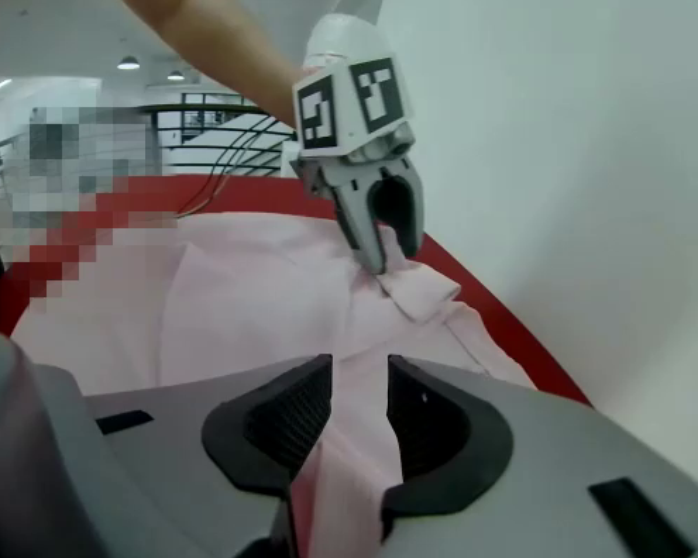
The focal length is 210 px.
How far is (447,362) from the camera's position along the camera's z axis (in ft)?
0.654

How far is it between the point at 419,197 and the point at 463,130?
27.2 centimetres

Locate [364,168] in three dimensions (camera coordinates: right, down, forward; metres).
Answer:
(0.014, -0.102, 0.179)

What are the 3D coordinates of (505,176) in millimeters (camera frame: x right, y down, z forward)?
(252, -159, 268)

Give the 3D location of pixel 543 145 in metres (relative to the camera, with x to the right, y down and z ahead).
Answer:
(0.278, -0.182, 0.198)

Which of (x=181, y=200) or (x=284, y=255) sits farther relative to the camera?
(x=181, y=200)

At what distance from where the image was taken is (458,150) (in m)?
0.345

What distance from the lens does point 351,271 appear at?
262mm

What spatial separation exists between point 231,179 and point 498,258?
645mm

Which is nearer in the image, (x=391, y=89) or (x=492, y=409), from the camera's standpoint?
(x=492, y=409)

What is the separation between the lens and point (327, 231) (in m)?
0.310

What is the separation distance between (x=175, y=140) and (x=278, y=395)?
3.121 metres

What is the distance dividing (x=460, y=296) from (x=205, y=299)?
32.3cm

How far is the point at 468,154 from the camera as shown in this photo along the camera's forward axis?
326 millimetres

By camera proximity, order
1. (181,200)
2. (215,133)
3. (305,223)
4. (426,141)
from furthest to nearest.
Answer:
(215,133) → (426,141) → (181,200) → (305,223)

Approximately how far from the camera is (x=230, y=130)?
70.98 inches

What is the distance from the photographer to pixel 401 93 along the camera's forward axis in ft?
0.442

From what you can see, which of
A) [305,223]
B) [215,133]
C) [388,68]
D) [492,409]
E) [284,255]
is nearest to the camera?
[492,409]

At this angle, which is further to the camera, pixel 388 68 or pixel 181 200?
pixel 181 200

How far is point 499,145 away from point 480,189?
0.275ft

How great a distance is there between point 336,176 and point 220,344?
166mm

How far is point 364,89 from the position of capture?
115 mm

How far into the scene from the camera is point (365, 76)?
0.362 feet
